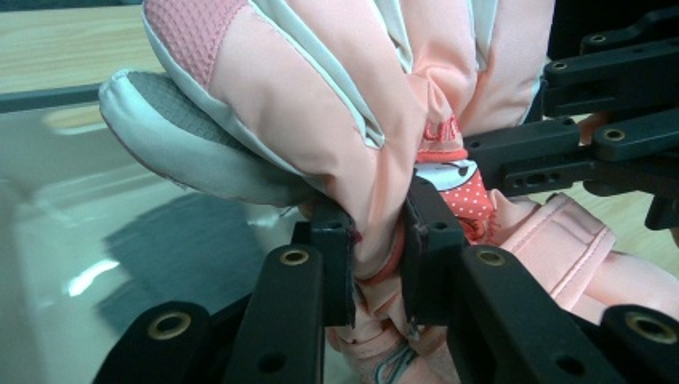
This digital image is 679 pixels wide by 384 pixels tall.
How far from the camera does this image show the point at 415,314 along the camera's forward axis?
0.083m

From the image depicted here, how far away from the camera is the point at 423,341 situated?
98 millimetres

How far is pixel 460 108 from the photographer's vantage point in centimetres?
9.2

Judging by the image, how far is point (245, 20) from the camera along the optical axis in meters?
0.070

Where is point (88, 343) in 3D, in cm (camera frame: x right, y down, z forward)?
(-16.0, 9.6, 22.0)

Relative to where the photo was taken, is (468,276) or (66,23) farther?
(66,23)

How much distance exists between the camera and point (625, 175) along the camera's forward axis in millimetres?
96

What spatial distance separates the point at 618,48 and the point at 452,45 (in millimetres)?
88

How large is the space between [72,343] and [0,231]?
0.090m

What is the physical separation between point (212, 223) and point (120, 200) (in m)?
0.070

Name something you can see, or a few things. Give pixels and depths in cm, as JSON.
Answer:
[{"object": "glove", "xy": [321, 96], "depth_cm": 7.4}]

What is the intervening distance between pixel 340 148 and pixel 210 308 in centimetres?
21.5

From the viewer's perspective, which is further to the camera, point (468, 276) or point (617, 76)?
point (617, 76)

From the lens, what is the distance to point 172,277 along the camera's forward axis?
25.0cm

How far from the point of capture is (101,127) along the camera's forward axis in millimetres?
240

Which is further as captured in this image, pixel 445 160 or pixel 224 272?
pixel 224 272

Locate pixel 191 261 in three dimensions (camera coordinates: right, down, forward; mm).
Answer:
(-111, 52, 259)

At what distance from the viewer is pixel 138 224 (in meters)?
0.261
